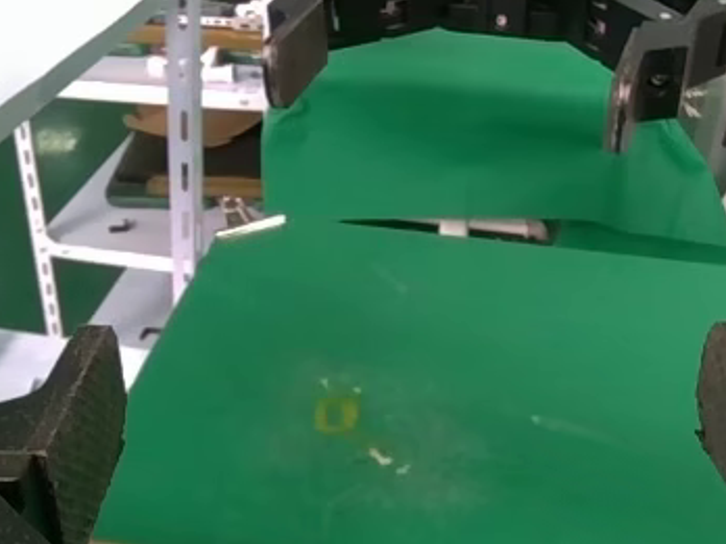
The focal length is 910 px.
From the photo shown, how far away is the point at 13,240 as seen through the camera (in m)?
2.371

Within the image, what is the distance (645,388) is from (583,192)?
2.379ft

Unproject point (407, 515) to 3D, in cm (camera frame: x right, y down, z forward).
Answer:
(3.0, 16.5, 60.9)

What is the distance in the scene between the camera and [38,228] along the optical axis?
1761 mm

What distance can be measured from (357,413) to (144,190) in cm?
135.8

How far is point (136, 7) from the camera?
61.6cm

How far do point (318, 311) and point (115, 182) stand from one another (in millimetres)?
1260

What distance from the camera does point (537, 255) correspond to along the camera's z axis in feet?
2.968

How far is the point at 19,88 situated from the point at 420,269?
0.470 meters

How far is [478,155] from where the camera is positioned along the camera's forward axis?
4.612 feet

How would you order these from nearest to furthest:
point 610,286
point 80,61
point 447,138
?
point 80,61
point 610,286
point 447,138

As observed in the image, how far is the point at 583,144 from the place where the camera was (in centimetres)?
138.6

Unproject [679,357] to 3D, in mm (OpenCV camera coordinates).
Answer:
(269, 73, 777)

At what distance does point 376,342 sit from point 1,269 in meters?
1.750

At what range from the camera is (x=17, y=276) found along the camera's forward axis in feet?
7.350

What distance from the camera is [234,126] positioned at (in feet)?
6.247

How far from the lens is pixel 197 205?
84.1 cm

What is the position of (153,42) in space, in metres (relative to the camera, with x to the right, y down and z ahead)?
(-0.387, -0.423, 1.675)

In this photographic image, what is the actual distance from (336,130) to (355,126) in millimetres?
30

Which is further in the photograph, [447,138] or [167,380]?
[447,138]

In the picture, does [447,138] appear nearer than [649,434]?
No

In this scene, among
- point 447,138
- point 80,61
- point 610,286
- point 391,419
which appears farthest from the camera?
point 447,138

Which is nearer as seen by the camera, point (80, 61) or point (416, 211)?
point (80, 61)
